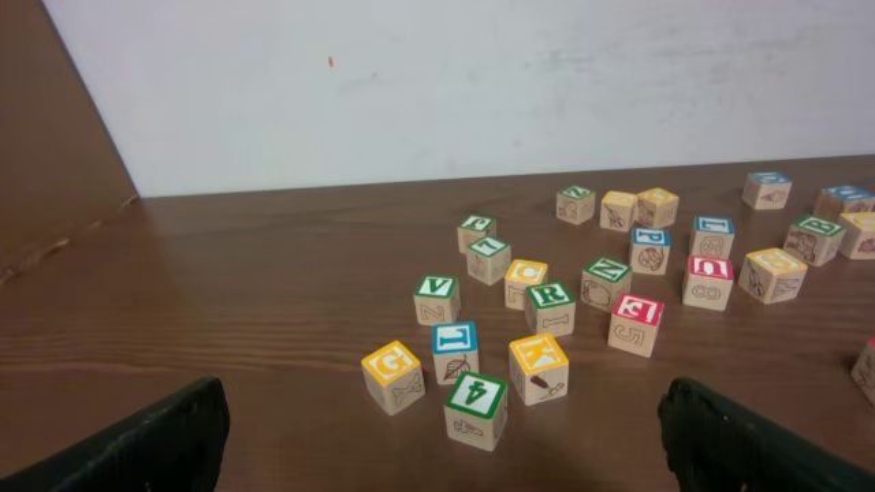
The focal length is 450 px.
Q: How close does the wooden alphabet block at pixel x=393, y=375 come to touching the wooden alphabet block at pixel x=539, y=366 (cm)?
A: about 6cm
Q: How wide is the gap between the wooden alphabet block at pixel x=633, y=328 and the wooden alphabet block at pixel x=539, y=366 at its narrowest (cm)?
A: about 5cm
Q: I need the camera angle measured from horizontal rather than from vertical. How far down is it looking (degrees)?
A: about 31°
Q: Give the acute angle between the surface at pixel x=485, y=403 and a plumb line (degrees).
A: about 89°
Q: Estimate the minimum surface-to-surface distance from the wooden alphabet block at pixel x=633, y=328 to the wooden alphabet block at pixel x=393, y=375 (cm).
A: about 14cm
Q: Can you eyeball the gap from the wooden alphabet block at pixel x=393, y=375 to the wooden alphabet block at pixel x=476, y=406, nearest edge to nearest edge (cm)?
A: about 3cm
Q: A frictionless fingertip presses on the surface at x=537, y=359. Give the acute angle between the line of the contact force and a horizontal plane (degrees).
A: about 88°
